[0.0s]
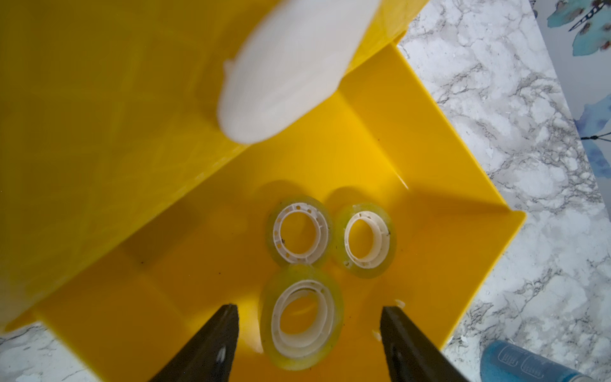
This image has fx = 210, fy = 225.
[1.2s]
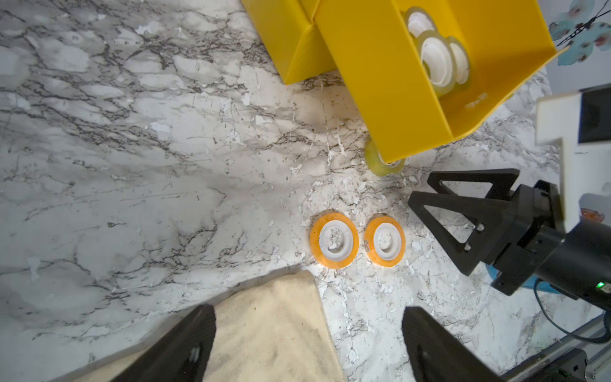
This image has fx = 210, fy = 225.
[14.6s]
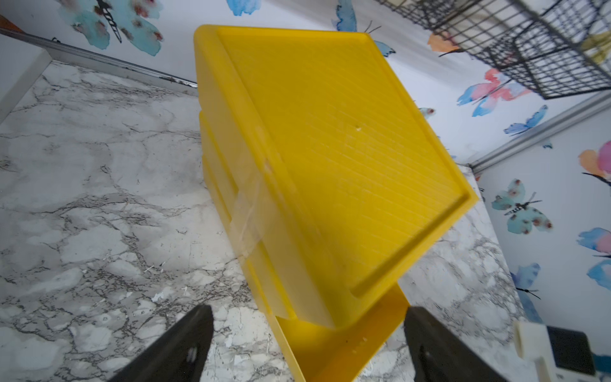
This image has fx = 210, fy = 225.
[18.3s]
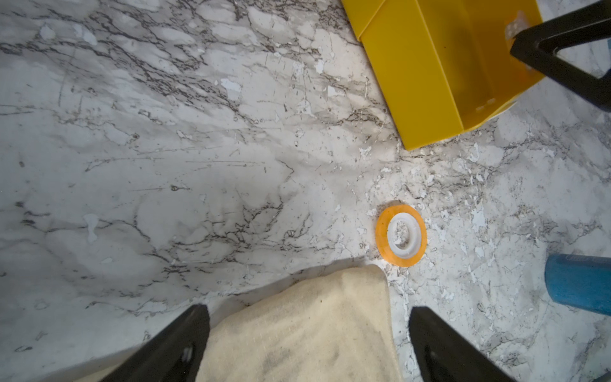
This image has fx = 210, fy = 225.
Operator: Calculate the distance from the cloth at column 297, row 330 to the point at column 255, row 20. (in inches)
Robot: Approx. 9.2 inches.
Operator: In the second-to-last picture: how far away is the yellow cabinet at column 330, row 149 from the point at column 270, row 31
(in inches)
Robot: Approx. 4.0 inches.
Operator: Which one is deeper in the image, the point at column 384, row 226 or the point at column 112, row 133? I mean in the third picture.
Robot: The point at column 112, row 133.
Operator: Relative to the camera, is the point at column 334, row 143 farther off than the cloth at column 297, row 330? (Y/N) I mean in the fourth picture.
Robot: Y.
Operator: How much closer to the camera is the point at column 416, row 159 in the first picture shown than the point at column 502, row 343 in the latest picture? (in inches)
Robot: 1.8 inches.
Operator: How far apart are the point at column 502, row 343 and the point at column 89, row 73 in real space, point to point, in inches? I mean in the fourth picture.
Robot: Approx. 17.4 inches.
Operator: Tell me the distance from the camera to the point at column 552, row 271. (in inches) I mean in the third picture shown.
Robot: Approx. 20.2 inches.
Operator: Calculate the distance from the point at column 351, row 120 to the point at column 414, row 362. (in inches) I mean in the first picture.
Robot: Approx. 7.4 inches.
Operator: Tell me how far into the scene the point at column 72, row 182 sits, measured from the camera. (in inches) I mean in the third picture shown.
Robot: Approx. 10.6 inches.
